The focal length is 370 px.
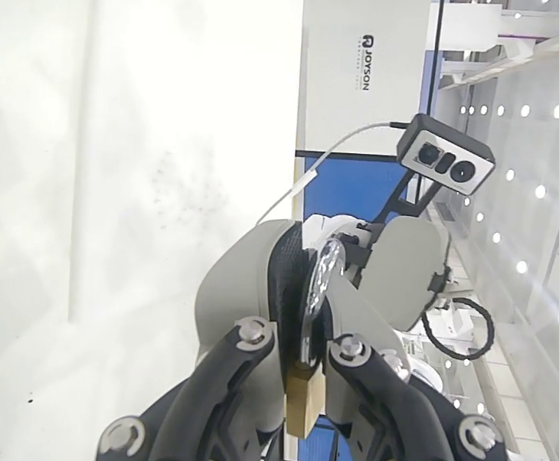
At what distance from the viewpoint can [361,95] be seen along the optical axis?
2.888m

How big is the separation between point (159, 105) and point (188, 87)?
0.046 meters

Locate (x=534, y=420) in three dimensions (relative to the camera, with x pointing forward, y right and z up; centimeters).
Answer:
(444.3, 347.1, -258.6)

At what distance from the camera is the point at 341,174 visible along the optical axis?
3.120 meters

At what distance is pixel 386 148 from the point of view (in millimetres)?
2935

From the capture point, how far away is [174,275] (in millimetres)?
327

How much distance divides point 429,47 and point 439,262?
9.861 feet

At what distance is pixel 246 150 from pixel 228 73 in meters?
0.098

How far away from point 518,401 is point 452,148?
19.878 feet

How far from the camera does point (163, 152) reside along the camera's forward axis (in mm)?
287

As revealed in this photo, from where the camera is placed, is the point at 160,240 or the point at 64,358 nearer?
the point at 64,358

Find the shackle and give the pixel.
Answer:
(320, 282)

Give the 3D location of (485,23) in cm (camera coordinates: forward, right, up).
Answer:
(472.5, 273.5, 276.8)

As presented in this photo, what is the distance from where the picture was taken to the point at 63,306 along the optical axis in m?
0.212

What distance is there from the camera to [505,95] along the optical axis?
224.41 inches

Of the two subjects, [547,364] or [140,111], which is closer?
[140,111]

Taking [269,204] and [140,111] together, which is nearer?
[140,111]

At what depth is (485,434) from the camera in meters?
0.072
